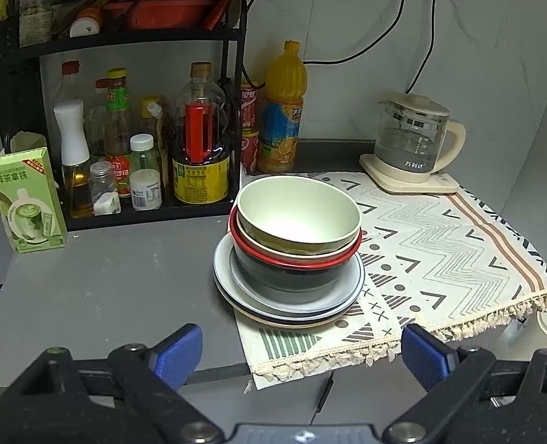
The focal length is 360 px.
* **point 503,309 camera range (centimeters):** 49.8
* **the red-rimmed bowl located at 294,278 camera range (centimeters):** 39.2
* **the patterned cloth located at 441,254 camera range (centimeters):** 58.0
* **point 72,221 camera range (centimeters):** 53.9
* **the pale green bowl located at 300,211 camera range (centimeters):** 48.1
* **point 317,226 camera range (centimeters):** 47.5
